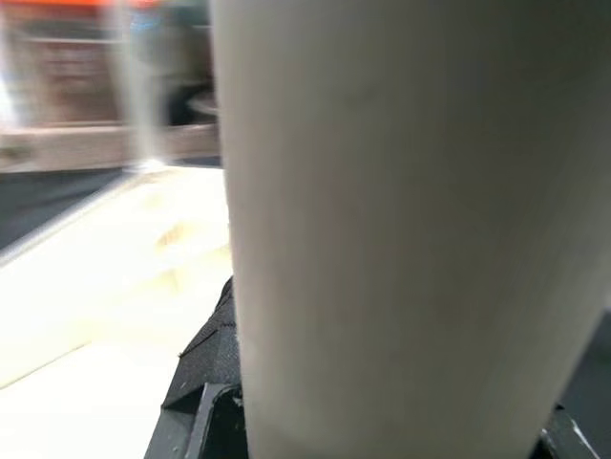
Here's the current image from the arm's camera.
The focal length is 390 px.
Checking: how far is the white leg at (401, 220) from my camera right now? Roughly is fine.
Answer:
~5cm
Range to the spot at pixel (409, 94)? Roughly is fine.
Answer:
~4cm
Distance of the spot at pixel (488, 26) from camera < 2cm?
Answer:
no
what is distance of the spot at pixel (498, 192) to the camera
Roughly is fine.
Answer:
~4cm
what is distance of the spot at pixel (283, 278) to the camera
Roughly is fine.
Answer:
~5cm
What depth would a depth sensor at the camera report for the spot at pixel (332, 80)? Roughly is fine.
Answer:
~4cm
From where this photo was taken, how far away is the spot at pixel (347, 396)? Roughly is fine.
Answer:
~6cm
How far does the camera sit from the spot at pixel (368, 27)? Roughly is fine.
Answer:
~4cm
